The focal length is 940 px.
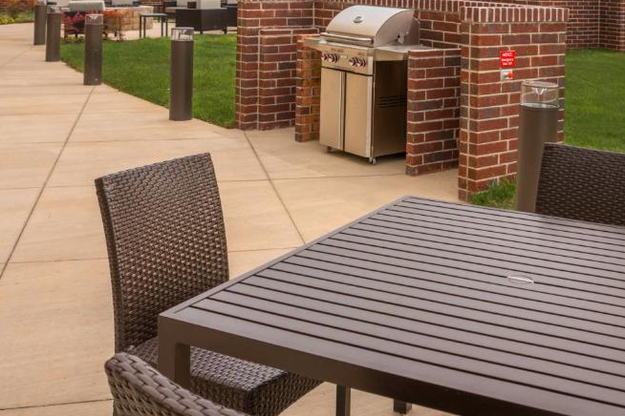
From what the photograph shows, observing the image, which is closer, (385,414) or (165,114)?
(385,414)

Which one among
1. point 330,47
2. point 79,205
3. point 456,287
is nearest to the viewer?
point 456,287

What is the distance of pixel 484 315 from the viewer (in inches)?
99.1

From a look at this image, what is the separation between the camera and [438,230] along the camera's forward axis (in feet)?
11.0

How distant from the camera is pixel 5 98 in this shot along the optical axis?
1324 centimetres

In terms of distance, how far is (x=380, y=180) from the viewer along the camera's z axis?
819cm

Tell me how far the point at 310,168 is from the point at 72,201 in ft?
7.45

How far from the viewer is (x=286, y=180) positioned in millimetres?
8139

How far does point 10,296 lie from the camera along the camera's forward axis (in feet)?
17.2

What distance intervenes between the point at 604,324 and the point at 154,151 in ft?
24.2

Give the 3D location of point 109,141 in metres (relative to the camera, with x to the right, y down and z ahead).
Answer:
(-2.15, -0.70, 9.91)

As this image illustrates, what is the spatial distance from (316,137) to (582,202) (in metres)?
6.29

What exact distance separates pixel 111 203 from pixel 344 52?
19.0ft

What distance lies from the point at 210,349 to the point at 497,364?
721 mm

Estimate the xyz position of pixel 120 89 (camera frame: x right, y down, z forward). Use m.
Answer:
(-2.94, -1.83, 14.34)

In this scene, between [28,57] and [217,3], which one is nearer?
[28,57]

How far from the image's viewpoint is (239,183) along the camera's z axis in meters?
8.02

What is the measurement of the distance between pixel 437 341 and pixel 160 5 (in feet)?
113

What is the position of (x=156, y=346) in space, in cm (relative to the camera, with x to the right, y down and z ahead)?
(-53, 47, 324)

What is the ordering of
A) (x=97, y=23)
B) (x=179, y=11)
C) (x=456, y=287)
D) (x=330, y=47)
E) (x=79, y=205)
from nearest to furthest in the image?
(x=456, y=287) → (x=79, y=205) → (x=330, y=47) → (x=97, y=23) → (x=179, y=11)

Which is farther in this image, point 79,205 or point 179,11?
point 179,11

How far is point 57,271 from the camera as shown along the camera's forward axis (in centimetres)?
569

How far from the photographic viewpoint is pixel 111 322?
4.88 meters
